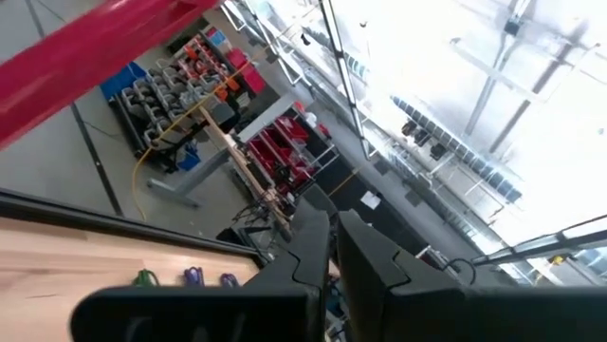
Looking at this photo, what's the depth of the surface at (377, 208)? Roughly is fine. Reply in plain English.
Roughly 5.1 metres from the viewpoint.
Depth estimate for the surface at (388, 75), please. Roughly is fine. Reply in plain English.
It's 4.5 metres away.
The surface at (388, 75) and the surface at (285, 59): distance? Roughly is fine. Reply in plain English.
It comes to 2.0 metres.
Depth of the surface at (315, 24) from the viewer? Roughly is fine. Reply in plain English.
About 4.7 metres.
